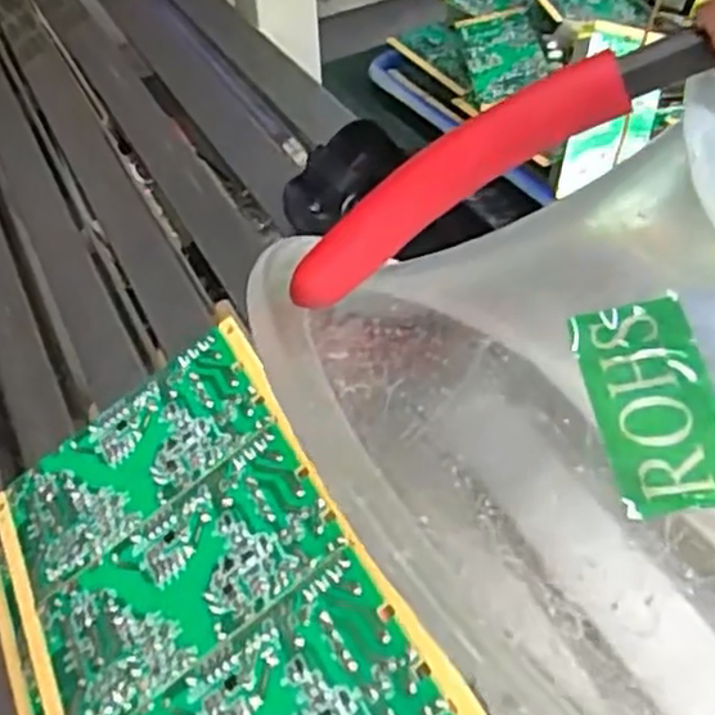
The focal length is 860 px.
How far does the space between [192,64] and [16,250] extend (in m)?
0.14

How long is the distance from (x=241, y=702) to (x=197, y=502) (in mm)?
54

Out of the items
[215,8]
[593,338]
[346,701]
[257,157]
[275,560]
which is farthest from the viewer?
[215,8]

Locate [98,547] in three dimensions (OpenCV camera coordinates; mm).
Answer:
(-75, 53, 251)

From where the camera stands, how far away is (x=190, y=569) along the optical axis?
236 millimetres

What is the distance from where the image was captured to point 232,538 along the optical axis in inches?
9.29

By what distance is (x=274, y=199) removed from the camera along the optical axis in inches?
14.87

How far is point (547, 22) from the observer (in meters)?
0.51

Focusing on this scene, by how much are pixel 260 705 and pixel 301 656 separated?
0.047 ft

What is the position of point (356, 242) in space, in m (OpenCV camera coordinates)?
(0.000, -0.019, 0.137)

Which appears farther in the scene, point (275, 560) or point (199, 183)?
point (199, 183)

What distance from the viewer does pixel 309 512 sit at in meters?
0.23

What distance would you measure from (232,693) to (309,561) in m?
0.04

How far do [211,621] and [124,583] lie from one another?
32 millimetres

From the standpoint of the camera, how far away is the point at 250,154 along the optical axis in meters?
0.39

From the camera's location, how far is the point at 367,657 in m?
0.21

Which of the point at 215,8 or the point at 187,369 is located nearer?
the point at 187,369

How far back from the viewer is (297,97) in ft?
1.34

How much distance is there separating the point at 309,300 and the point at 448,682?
10.0 cm

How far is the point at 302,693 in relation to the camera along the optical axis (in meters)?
0.21

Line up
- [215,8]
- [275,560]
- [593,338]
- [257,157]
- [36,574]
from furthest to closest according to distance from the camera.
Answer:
1. [215,8]
2. [257,157]
3. [36,574]
4. [275,560]
5. [593,338]

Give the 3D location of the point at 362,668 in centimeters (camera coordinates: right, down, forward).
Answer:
(0.0, 6.9, 20.7)

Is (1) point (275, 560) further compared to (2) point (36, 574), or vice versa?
(2) point (36, 574)
